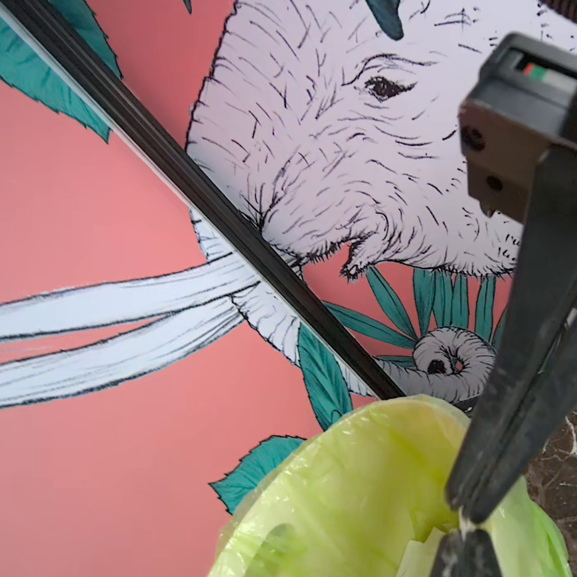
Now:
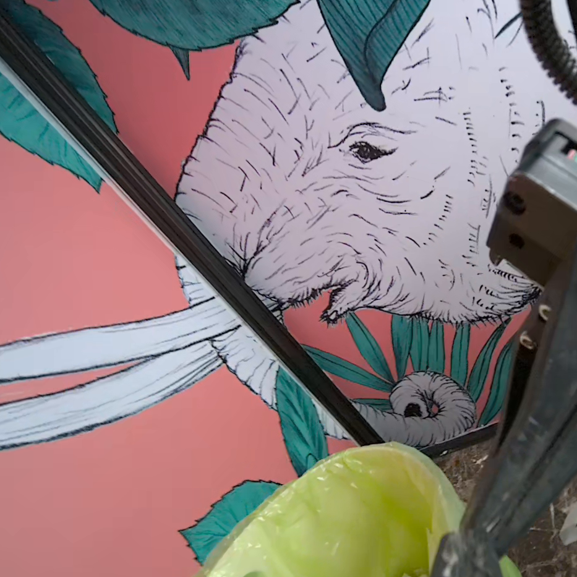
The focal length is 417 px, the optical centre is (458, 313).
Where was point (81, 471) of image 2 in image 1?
[109, 425]
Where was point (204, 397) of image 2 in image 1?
[227, 354]
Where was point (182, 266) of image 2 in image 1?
[197, 220]
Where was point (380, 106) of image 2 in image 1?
[397, 34]
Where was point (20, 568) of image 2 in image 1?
[55, 518]
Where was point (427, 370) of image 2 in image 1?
[451, 326]
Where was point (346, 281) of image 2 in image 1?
[366, 233]
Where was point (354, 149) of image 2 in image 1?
[370, 86]
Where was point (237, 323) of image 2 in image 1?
[257, 279]
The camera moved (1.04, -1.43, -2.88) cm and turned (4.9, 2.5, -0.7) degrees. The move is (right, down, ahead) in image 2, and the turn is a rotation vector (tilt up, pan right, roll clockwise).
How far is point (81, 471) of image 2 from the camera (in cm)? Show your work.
In image 1: (109, 425)
Lens distortion: small, but non-square pixels can throw off triangulation
Estimated depth ≈ 44.8 cm
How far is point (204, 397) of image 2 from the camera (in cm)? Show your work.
In image 1: (227, 354)
Lens distortion: small
Without the rotation = (227, 354) rotated by (-4.9, -2.5, 0.7) degrees = (199, 389)
Parallax in y = 389 - 397 = -8 px, too small to triangulate
Estimated depth ≈ 59.6 cm
